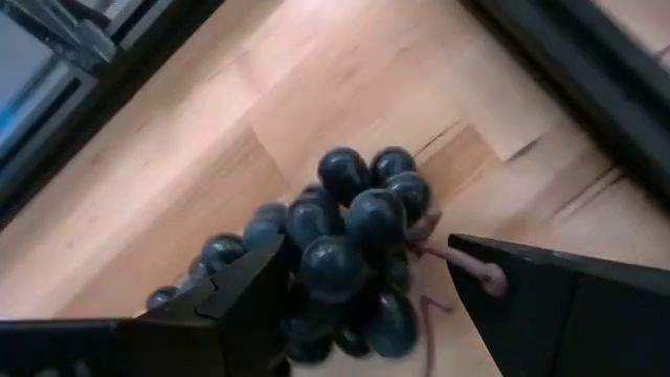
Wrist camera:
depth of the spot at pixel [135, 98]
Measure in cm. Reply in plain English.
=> Close to 19.0 cm.
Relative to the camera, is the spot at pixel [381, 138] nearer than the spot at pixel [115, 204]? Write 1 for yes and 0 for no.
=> 1
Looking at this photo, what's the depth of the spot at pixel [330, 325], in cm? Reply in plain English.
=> The spot at pixel [330, 325] sits about 9.7 cm away.
